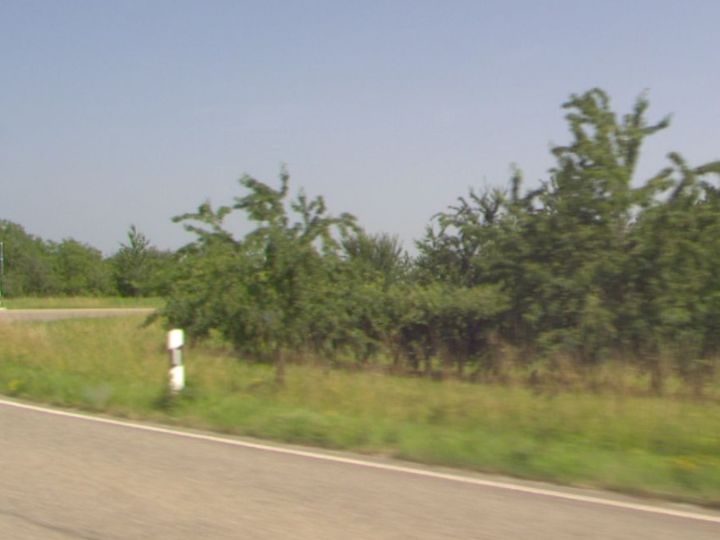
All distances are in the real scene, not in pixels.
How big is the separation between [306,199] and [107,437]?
44.5ft

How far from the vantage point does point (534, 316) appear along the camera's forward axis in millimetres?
15375

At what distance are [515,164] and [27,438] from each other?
10459mm

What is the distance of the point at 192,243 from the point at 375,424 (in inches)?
560

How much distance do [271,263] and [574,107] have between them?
8.94 metres

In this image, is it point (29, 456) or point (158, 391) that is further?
point (158, 391)

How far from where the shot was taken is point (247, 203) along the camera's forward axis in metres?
23.2

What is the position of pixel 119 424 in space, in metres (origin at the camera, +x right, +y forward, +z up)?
(-2.63, 10.73, -1.68)

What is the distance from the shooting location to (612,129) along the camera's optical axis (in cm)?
1624

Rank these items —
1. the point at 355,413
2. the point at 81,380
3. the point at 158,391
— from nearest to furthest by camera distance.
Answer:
the point at 355,413, the point at 158,391, the point at 81,380

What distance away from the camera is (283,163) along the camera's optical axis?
23.0 m

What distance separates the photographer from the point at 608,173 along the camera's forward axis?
15.5 meters

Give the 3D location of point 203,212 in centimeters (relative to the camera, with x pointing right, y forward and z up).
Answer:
(-384, 2375, 142)

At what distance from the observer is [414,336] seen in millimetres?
27363

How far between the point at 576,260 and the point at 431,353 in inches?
443

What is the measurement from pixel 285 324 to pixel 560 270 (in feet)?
21.5

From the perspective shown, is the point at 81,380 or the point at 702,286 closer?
the point at 81,380

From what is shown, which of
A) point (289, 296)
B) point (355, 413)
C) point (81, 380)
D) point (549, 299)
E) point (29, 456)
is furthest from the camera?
point (289, 296)

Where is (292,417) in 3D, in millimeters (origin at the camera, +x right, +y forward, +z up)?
(-686, 9899, -1540)

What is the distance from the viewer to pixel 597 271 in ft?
54.4

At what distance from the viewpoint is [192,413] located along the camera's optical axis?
35.6ft

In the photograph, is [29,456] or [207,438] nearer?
[29,456]

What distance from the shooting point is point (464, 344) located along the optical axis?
2641 cm
